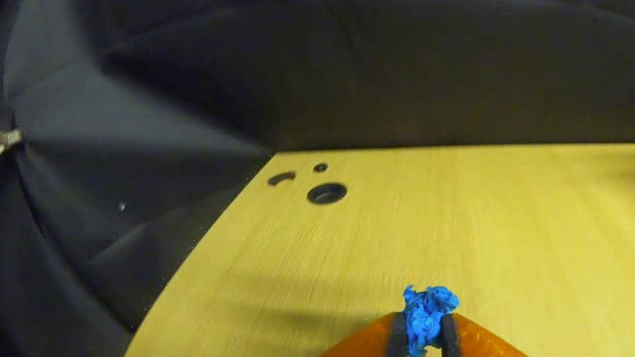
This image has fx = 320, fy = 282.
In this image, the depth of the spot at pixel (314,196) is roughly 42.3 centimeters.
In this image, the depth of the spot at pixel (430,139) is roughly 44.9 centimeters.
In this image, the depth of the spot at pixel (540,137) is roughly 39.0 centimeters.
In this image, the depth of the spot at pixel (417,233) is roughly 31.3 centimeters.
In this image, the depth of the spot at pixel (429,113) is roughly 41.6 centimeters.
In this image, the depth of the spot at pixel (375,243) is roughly 31.6 centimeters.
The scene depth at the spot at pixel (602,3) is 21.0 centimeters.
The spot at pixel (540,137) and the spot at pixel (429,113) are 18.6 centimeters apart.
